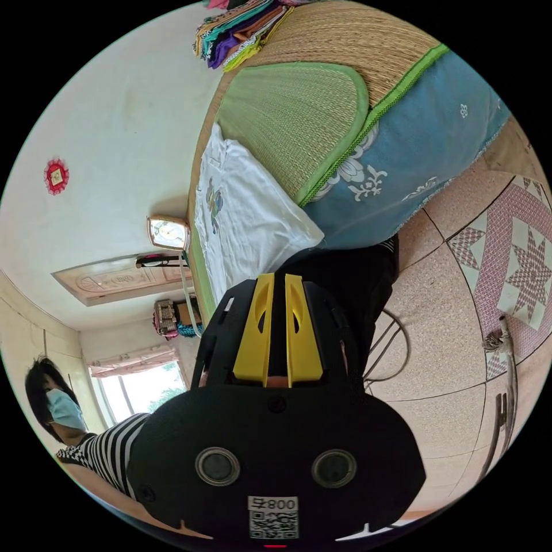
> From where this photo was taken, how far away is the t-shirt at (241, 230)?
35.4 cm
